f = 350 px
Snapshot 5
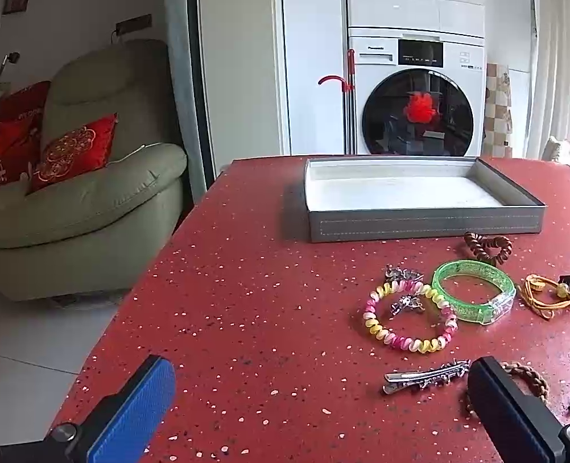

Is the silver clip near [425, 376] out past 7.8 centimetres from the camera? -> yes
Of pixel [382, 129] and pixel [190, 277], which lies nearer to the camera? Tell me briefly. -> It looks like pixel [190, 277] is nearer.
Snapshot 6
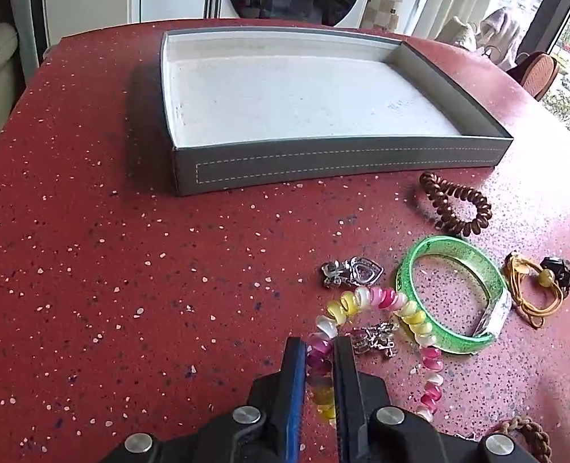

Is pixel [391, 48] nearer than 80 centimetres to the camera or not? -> yes
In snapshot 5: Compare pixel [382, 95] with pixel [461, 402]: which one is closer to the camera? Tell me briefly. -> It looks like pixel [461, 402] is nearer.
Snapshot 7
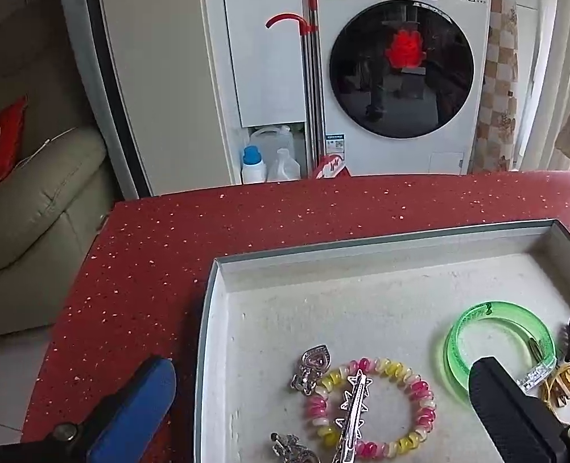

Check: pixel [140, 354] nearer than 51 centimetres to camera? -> yes
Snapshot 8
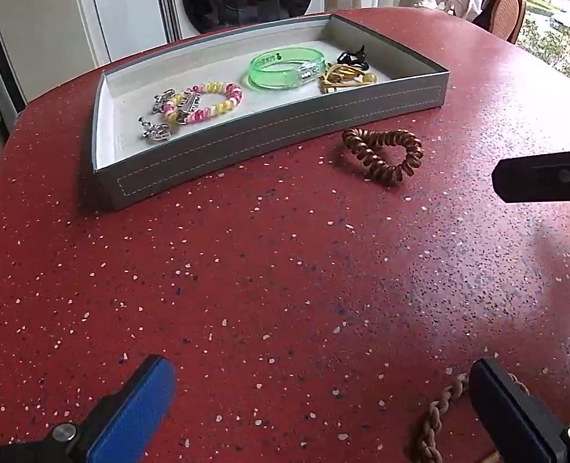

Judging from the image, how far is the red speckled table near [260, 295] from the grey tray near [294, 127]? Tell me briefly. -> They're about 12.6 centimetres apart.
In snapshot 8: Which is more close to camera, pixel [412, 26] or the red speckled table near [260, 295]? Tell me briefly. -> The red speckled table near [260, 295], it seems.
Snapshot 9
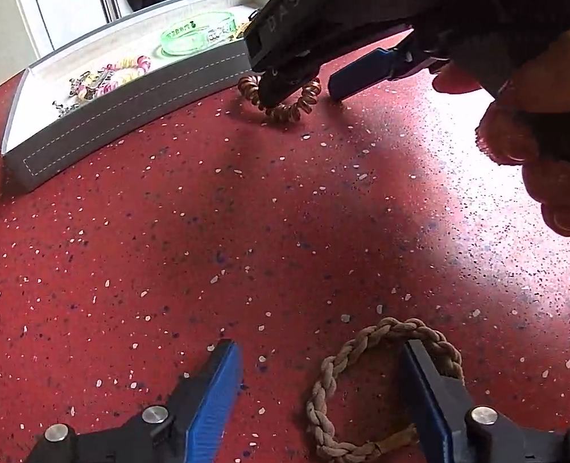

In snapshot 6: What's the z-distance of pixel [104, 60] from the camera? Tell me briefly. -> Roughly 33.0 centimetres from the viewpoint.
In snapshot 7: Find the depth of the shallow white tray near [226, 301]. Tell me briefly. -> It's roughly 25.7 centimetres from the lens.
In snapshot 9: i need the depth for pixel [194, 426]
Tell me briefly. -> 7.2 centimetres.
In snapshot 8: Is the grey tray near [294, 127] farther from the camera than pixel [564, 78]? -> no
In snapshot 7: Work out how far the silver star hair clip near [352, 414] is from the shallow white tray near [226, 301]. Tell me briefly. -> I'd say 12.7 centimetres.
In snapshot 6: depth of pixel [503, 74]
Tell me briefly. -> Somewhere near 53.0 centimetres.
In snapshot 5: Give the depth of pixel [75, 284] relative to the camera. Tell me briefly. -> Roughly 108.9 centimetres.
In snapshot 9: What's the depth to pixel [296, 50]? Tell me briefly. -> Looks like 11.8 centimetres.
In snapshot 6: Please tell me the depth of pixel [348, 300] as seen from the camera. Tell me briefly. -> It's about 12.3 centimetres away.
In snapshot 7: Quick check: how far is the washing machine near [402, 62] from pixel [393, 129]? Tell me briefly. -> ~25.0 centimetres
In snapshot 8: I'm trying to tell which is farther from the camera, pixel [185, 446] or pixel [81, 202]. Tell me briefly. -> That would be pixel [81, 202].
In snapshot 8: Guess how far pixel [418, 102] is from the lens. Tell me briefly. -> Pixel [418, 102] sits about 26.9 centimetres away.
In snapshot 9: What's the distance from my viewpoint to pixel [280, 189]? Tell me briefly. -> It's roughly 17.4 centimetres from the lens.
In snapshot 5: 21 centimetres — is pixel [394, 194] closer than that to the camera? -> no
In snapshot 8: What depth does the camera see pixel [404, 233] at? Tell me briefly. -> It's roughly 19.3 centimetres from the lens.
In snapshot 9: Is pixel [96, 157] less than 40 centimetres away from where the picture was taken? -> yes
